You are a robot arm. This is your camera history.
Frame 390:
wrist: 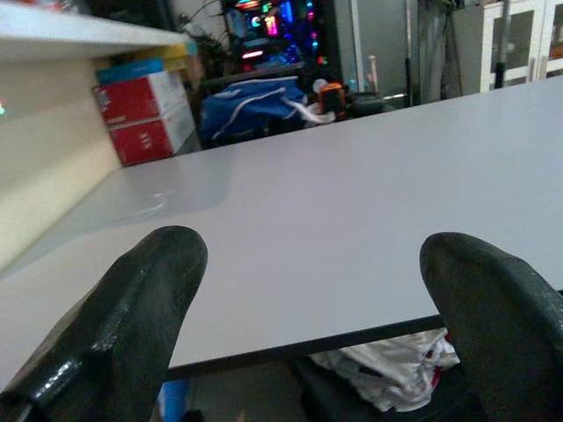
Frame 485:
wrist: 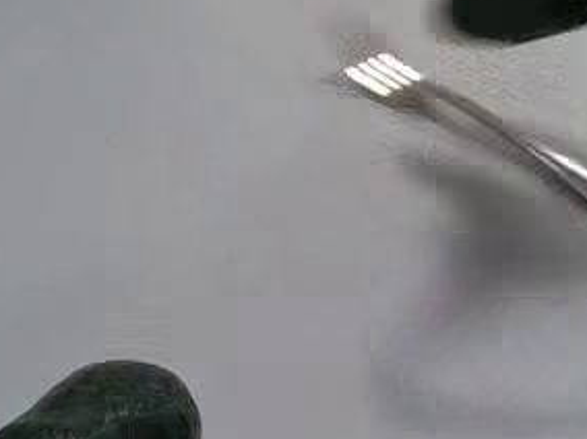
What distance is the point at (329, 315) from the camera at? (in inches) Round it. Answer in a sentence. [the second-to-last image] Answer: Judging by eye, the point at (329, 315) is 11 inches from the camera.
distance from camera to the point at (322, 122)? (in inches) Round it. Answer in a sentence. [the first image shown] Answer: The image puts the point at (322, 122) at a depth of 36 inches.
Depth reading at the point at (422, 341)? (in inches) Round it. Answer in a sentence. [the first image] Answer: Relative to the camera, the point at (422, 341) sits at a depth of 30 inches.
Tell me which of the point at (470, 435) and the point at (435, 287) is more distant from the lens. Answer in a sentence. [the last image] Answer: Of the point at (470, 435) and the point at (435, 287), the more remote from the camera is the point at (435, 287).
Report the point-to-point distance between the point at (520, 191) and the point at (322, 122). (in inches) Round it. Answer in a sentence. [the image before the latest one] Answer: The real-world distance between the point at (520, 191) and the point at (322, 122) is approximately 23 inches.
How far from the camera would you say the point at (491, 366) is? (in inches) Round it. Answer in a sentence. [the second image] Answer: Looking through the camera, the point at (491, 366) is about 9 inches away.
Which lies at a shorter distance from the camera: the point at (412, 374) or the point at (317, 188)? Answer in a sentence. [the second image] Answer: Between the point at (317, 188) and the point at (412, 374), the nearer to the camera turns out to be the point at (412, 374).
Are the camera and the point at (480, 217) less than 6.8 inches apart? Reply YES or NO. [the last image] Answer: NO.
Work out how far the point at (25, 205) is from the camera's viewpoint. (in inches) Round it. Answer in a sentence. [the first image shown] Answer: The point at (25, 205) lies at roughly 22 inches from the camera.
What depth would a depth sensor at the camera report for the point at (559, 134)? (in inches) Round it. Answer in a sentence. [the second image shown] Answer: The distance between the camera and the point at (559, 134) comes out to 12 inches.
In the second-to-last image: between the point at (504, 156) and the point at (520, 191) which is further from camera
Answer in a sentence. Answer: Of the pair the point at (504, 156) and the point at (520, 191), the one farther out is the point at (504, 156).
